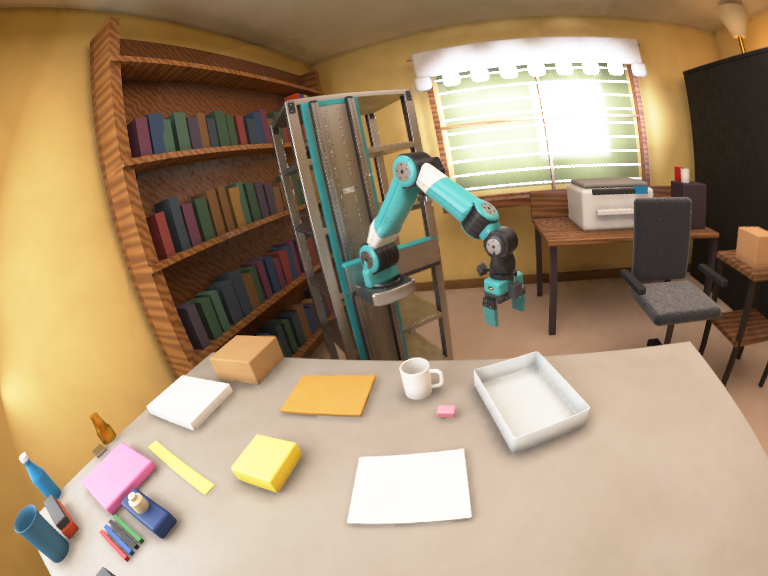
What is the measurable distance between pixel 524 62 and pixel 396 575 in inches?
126.29

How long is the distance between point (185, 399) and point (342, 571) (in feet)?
2.723

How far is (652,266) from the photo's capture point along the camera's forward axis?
4.699 ft

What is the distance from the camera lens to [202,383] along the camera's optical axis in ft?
3.419

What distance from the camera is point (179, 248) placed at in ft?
4.394

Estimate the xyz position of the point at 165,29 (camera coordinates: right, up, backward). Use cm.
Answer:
(-135.0, 159.7, -122.7)

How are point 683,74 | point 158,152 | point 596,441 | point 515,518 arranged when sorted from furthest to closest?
1. point 683,74
2. point 158,152
3. point 596,441
4. point 515,518

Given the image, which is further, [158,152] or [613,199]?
[613,199]

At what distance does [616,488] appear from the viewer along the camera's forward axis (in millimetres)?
433

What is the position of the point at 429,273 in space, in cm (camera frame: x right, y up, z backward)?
(49.0, 15.6, -348.2)

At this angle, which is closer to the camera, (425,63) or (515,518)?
(515,518)

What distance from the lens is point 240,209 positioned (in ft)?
5.669

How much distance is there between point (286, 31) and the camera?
6.490 ft

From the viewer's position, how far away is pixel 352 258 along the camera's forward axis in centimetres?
123.5

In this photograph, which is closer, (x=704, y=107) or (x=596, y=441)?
(x=596, y=441)

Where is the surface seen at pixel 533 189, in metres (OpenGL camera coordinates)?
(1.441, 0.950, -2.814)

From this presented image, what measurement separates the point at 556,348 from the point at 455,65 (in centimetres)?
244.7

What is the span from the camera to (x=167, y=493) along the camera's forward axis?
59.9 cm

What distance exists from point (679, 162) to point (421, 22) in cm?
289.9

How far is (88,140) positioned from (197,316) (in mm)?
1052

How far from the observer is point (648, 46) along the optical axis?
1.793 meters

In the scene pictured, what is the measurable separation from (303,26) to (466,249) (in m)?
2.609

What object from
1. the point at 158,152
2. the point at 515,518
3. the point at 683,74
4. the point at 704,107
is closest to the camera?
the point at 515,518
